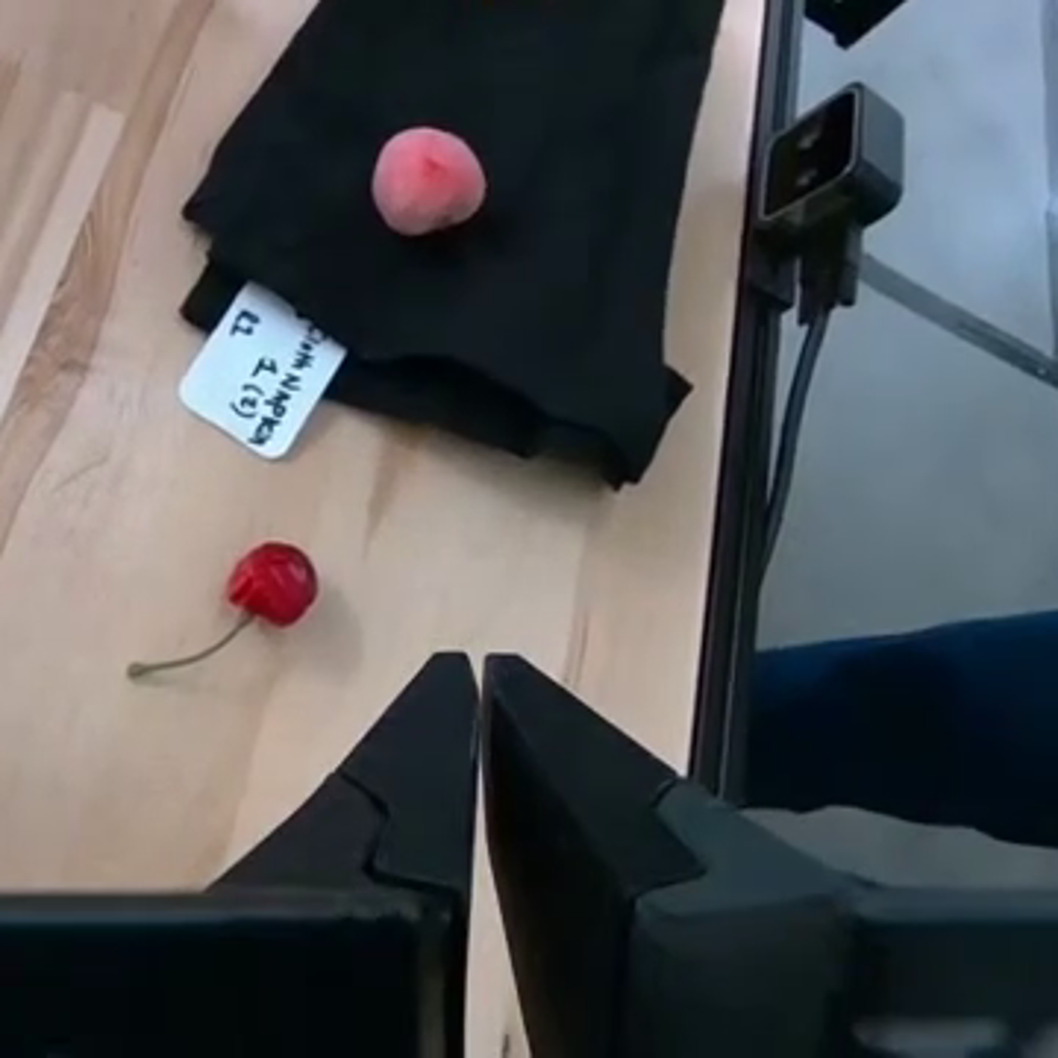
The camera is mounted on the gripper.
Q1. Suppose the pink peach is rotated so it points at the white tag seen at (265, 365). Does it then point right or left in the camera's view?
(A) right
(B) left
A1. (B)

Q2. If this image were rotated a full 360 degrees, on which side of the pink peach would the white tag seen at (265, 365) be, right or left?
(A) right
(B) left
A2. (B)

